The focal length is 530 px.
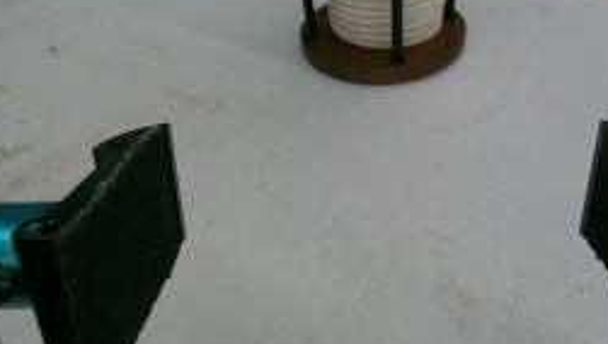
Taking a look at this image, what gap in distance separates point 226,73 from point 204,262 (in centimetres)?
14.9

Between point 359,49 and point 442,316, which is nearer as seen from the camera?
point 442,316

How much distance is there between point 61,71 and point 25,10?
11.8 cm

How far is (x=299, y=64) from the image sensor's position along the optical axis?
335 mm

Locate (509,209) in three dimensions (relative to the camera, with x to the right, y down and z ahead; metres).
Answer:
(0.091, 0.017, 0.226)

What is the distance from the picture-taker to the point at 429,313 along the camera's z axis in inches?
7.61

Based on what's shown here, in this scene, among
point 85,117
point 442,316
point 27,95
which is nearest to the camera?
point 442,316

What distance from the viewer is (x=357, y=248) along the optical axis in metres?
0.221

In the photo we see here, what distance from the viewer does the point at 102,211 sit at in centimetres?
8.0

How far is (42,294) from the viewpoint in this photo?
0.071 m

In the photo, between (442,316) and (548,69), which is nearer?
(442,316)

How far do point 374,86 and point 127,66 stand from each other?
16.5 cm

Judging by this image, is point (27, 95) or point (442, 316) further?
point (27, 95)

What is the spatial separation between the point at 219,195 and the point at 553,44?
226mm

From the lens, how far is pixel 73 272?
72 mm

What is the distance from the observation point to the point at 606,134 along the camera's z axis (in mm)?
98

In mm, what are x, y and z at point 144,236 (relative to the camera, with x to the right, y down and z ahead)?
(-27, 11, 93)

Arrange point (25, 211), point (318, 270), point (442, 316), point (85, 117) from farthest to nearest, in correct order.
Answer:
point (85, 117)
point (318, 270)
point (442, 316)
point (25, 211)

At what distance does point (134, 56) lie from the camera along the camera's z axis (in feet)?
1.193

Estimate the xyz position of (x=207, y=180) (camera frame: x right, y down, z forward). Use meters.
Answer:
(-0.047, 0.004, 0.263)

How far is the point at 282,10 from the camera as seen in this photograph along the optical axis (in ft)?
1.288

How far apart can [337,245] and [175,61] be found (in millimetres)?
193

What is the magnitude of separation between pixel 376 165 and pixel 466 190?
45mm
